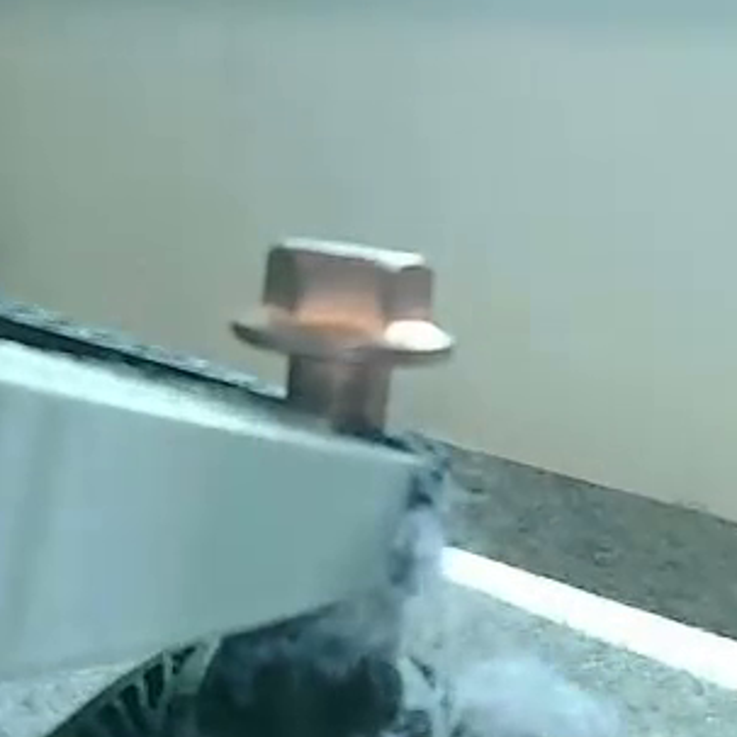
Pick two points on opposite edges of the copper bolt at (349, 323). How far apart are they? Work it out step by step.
Actual span ≈ 1.7 cm
Endpoints: (306, 409), (385, 252)
Apparent span = √((385 − 306)² + (409 − 252)²) = 176 px
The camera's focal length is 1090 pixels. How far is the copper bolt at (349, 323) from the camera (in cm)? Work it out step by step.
Distance from the camera = focal length × actual span ÷ apparent span = 1090 × 1.7 ÷ 176 = 10.5 cm
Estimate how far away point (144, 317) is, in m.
0.704
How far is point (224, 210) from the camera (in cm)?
63.3
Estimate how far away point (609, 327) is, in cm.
51.3
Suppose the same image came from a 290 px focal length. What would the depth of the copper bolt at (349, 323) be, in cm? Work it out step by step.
Distance from the camera = focal length × actual span ÷ apparent span = 290 × 1.7 ÷ 176 = 2.8 cm
